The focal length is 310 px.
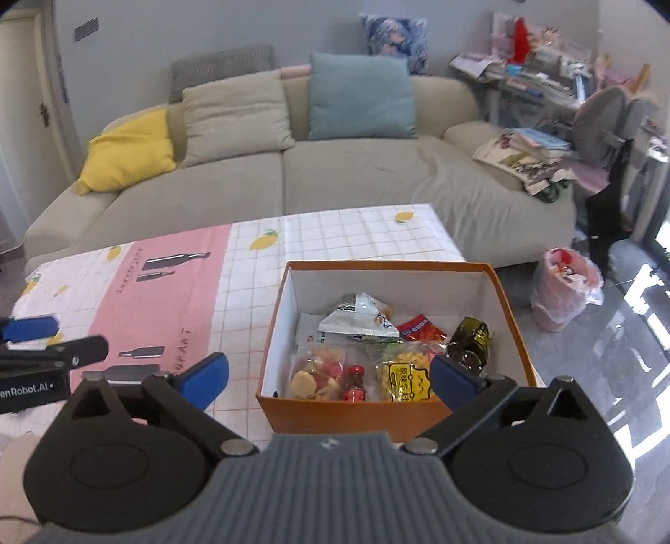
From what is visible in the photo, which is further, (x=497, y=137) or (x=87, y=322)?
(x=497, y=137)

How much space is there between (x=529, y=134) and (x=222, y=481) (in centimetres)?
127.0

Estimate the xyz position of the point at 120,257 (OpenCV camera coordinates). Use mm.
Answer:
(-528, -61, 665)

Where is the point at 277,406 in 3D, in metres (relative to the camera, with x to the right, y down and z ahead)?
(-0.052, 0.120, 0.285)

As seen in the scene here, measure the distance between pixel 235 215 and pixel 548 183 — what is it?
97.7cm

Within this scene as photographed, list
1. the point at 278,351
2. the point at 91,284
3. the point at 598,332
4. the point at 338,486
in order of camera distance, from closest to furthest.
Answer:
the point at 338,486, the point at 278,351, the point at 91,284, the point at 598,332

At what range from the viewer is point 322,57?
107.4 cm

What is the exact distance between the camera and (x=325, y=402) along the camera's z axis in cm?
27.3

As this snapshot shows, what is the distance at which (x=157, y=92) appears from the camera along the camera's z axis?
3.871ft

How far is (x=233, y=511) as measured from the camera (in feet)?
0.123

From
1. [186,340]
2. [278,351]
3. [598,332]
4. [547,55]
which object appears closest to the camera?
[278,351]

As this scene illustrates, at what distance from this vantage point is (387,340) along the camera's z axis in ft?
1.315

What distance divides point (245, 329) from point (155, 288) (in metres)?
0.243

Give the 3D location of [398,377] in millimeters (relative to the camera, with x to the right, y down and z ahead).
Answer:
(79, 110, 347)

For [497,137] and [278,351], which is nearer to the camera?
[278,351]

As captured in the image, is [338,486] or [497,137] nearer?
[338,486]

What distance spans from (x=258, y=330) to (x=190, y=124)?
101.6cm

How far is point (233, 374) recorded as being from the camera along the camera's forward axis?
1.390 feet

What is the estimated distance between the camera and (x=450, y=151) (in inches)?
40.27

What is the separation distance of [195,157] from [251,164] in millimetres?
245

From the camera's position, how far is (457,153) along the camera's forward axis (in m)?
1.028

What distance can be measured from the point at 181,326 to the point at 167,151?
0.907 meters

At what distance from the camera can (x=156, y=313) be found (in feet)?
1.700
